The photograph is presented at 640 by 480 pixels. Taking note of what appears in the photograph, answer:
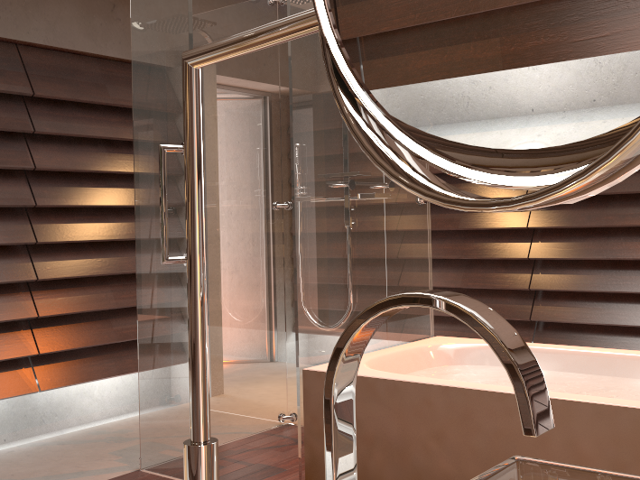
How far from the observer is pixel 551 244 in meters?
4.80

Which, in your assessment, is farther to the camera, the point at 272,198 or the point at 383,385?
the point at 272,198

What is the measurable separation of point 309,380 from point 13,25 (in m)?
2.58

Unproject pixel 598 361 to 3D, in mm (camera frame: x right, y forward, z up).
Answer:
(1048, 2977, -458)

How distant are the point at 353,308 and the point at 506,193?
7.17ft

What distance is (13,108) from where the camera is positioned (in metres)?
4.16

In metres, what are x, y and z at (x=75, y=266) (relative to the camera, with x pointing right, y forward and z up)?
(-1.31, 4.39, -0.14)

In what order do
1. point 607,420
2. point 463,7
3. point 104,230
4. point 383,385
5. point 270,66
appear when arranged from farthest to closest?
point 104,230
point 270,66
point 383,385
point 607,420
point 463,7

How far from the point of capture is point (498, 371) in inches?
123

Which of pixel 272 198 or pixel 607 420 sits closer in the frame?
pixel 607 420

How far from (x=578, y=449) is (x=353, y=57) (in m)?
2.10

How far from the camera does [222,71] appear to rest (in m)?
3.79

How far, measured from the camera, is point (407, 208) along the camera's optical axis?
3.40 m

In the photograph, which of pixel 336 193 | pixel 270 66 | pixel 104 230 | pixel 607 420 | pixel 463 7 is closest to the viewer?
pixel 463 7

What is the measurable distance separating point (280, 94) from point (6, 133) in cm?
141

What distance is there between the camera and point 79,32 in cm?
446

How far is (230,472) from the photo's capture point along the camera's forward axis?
335 cm

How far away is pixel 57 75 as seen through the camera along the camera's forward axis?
4.35 metres

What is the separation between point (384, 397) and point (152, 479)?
1.15m

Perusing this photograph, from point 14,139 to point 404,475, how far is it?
108 inches

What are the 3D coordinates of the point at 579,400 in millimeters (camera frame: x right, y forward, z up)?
(722, 2201, -445)

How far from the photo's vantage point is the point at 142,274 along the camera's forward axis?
3.32 metres

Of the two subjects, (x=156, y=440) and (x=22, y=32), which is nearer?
(x=156, y=440)
